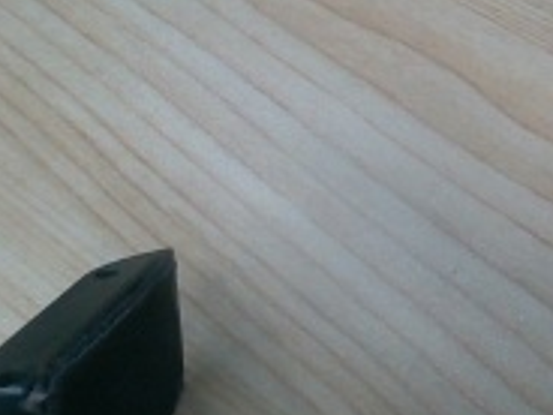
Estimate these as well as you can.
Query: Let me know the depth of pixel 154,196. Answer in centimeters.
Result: 12.5 centimeters.
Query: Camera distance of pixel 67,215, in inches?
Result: 5.0 inches.
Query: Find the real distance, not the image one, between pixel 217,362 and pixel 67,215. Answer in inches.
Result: 1.7 inches.
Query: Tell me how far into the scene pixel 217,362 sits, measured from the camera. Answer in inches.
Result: 4.0 inches.
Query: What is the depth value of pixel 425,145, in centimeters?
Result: 11.9 centimeters.
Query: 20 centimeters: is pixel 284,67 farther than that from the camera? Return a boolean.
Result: False
